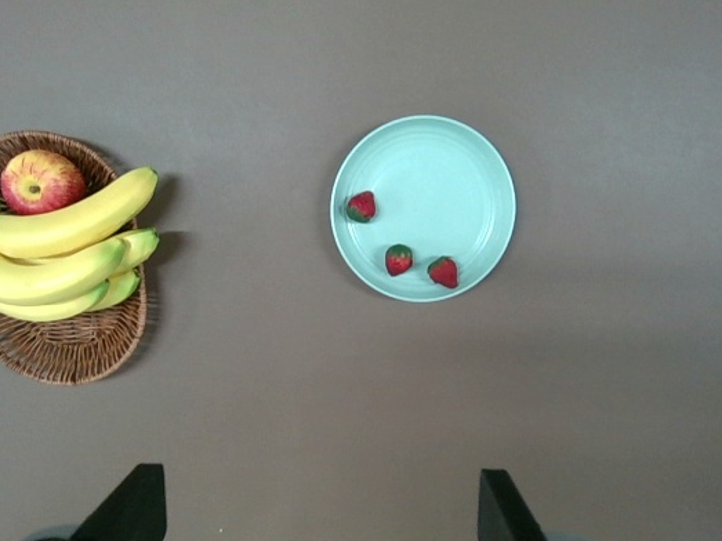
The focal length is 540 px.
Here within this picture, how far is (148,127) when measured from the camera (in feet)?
1.94

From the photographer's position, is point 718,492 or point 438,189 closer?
point 438,189

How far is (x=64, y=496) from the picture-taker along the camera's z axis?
0.66 m

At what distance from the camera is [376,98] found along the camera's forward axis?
58.8cm

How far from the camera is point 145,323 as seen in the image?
624 millimetres

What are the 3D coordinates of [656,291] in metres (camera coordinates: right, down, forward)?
(0.343, 0.025, 0.620)

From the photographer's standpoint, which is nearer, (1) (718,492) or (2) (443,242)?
(2) (443,242)

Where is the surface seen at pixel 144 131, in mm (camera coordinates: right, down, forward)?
(-238, -152, 591)

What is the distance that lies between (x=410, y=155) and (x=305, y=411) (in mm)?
325

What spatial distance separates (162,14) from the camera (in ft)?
1.88

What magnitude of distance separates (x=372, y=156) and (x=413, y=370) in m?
0.25

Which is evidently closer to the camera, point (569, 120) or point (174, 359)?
point (569, 120)

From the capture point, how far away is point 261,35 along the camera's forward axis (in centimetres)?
57.7

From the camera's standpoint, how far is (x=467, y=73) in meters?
0.58

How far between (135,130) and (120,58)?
0.07 metres

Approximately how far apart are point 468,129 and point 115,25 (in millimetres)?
390

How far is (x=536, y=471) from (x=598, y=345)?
174mm

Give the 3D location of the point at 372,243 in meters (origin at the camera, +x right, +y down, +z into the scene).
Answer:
(0.012, -0.030, 0.605)

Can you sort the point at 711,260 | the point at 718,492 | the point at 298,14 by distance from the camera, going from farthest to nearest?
1. the point at 718,492
2. the point at 711,260
3. the point at 298,14

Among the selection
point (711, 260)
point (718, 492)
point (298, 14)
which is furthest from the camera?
point (718, 492)

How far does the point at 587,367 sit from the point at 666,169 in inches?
9.50

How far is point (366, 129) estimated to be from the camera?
59.3 centimetres

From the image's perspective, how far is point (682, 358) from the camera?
0.63 metres
